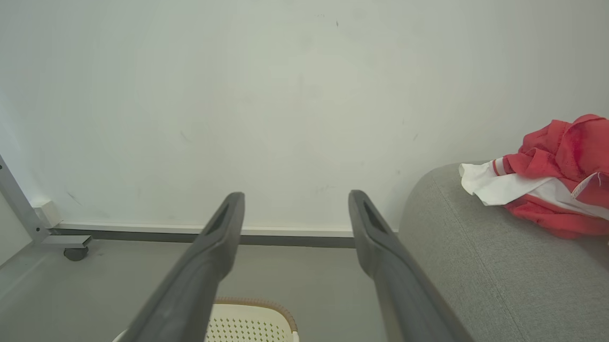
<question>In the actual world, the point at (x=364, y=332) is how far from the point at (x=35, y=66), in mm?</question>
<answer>It comes to 1020 mm.</answer>
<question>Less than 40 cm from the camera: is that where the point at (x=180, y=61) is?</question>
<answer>no</answer>
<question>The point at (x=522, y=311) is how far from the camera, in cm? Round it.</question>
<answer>That's 23 cm.</answer>
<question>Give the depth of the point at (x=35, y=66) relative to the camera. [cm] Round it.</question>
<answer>Depth: 65 cm.</answer>
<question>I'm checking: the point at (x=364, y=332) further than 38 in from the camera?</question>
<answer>no</answer>
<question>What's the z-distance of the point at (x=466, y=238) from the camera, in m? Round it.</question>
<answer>0.33 m or so.</answer>
